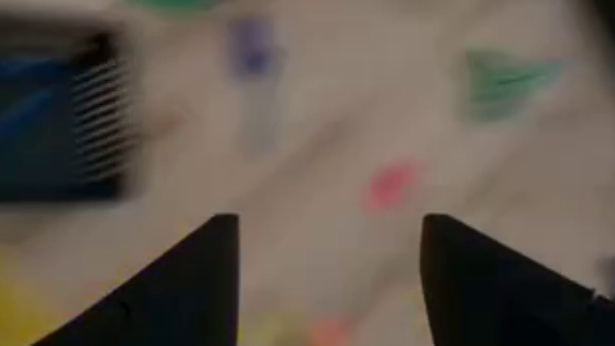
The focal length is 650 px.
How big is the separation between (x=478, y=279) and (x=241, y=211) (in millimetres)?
401

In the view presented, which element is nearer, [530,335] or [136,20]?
[530,335]

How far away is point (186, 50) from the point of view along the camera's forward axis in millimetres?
467

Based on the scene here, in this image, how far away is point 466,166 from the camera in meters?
0.615

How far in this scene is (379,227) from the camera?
1.796ft

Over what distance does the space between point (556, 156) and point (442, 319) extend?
0.646 metres

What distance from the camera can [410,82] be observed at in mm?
589

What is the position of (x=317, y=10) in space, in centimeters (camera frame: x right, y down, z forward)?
(0.8, -13.7, 53.9)

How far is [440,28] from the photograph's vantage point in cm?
62.1

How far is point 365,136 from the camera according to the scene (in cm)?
55.1

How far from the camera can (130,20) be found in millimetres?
445

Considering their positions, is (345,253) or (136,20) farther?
(345,253)

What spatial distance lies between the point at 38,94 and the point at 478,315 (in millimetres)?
374

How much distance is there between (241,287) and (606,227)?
0.455 metres

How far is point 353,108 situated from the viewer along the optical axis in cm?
54.8

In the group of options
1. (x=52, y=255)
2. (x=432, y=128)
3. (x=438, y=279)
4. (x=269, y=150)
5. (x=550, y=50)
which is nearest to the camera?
(x=438, y=279)

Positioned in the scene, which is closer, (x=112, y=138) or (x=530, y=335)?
(x=530, y=335)

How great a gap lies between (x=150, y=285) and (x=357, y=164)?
470 millimetres

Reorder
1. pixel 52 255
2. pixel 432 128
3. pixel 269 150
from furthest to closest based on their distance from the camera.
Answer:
pixel 432 128, pixel 269 150, pixel 52 255

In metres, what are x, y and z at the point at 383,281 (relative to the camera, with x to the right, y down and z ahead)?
(0.062, 0.089, 0.543)

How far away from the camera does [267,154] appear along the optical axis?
49.5 centimetres

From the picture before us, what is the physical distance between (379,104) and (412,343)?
20.4 cm

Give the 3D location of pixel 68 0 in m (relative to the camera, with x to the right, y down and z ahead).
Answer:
(-0.162, -0.117, 0.422)
